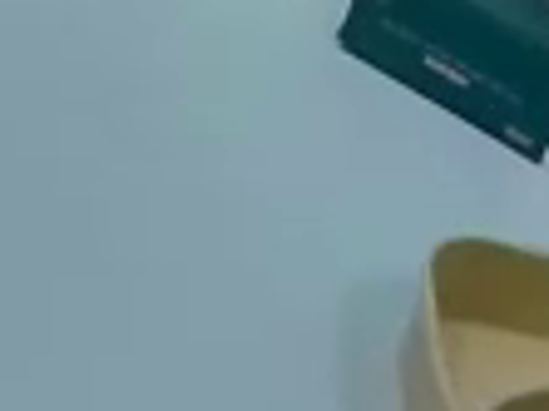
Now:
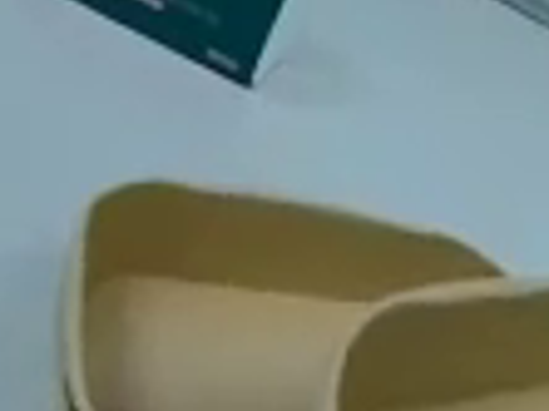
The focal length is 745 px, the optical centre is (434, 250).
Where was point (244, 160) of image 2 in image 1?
[543, 228]
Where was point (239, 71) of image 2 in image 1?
[533, 149]
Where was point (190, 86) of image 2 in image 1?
[489, 159]
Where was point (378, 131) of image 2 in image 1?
out of view
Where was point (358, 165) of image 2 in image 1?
out of view
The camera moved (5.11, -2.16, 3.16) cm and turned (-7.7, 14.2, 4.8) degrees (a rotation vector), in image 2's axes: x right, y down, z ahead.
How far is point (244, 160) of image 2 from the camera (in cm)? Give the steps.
Same point in image 1: (543, 228)
Lens distortion: small
Without the rotation = (543, 228) rotated by (7.7, -14.2, -4.8) degrees = (351, 125)
Disparity in x = 351 − 244 = 107 px
Pixels from centre = 351 − 434 = -83 px
Depth = (focal length × move right − pixels from centre × move ahead) / disparity = (745 × 5.11 − (-83) × 3.16) / 107 = (3806.95 − (-262.28)) / 107 = 4069.23 / 107 = 38.0 cm
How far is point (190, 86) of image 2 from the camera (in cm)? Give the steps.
Same point in image 1: (489, 159)
Lens distortion: too large to triangulate
Depth by eye ≈ 39.6 cm
